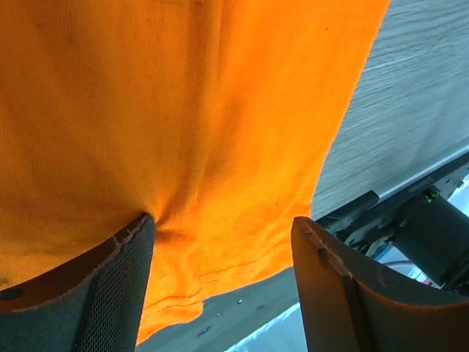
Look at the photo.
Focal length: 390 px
### Tell me the sideways distance I'd have to cover to line up with the orange cloth seen at (143, 82). (Unit: millimetres) Answer in JSON. Positive means right.
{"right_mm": -21}

### What's the range from the camera to the orange cloth seen at (143, 82), in millimetres? Answer in JSON.
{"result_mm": 107}

